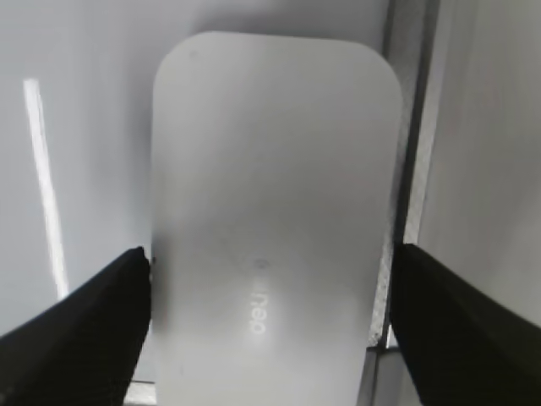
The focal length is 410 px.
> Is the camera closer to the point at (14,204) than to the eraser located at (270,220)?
No.
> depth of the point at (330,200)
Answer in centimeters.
11.3 cm.
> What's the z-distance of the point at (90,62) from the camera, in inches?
5.5 in.
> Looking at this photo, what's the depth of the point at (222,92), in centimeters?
10.5 cm.
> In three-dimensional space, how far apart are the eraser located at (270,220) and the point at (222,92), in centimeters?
3.6 cm.
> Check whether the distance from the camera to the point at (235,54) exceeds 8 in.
No.
